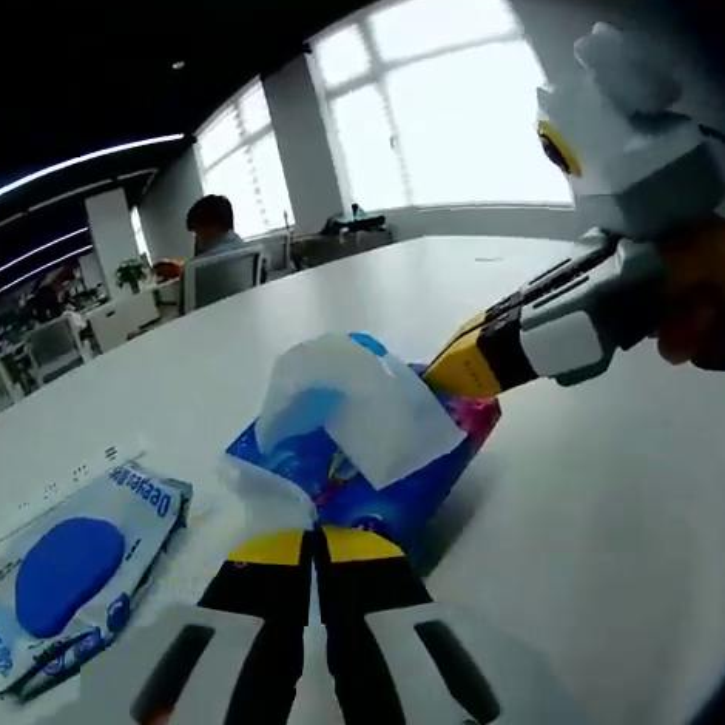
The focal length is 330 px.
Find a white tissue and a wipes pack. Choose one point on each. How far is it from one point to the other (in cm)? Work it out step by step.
White tissue: pixel (332, 384), depth ≈ 13.6 cm
Wipes pack: pixel (91, 579), depth ≈ 13.3 cm
Gap across the image ≈ 19.1 cm
Depth gap = 13.6 − 13.3 = 0.3 cm
Total distance = √(gap across the image² + depth gap²) = √(19.1² + 0.3²) = 19.1 cm
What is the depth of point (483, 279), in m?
0.598
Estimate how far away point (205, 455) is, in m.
0.261
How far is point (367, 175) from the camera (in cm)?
224.1
